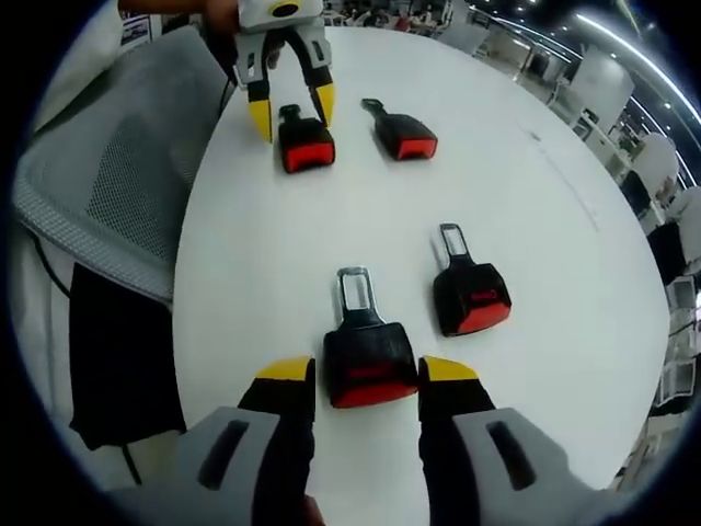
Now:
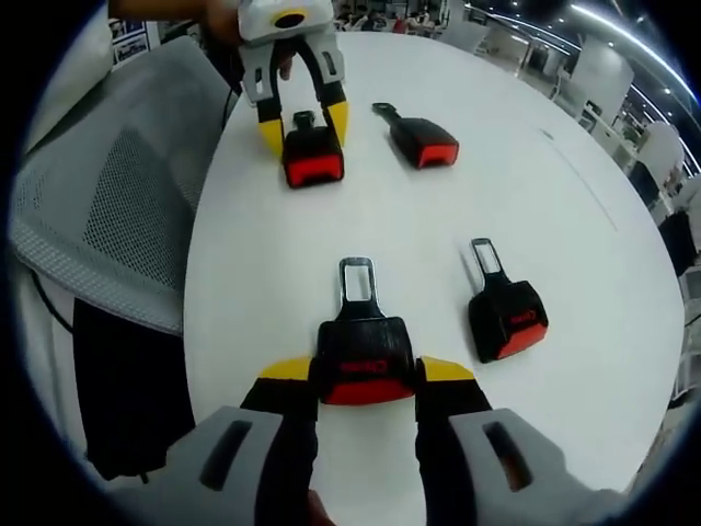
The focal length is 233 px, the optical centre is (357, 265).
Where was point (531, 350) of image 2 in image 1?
[494, 329]
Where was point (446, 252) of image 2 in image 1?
[417, 236]
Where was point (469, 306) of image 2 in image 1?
[434, 284]
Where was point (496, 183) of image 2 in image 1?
[474, 178]
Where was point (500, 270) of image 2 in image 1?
[465, 252]
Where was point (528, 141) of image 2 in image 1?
[513, 142]
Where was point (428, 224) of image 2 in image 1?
[403, 210]
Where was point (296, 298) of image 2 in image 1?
[278, 269]
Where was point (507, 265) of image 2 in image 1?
[476, 252]
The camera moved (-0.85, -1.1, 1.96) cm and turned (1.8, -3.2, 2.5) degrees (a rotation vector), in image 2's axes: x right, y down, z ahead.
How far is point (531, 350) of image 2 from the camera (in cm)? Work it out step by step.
Match in image 1: (494, 329)
Lens distortion: too large to triangulate
Estimated depth ~ 13.6 cm
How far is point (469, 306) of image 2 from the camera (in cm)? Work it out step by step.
Match in image 1: (434, 284)
Lens distortion: too large to triangulate
Estimated depth ~ 14.9 cm
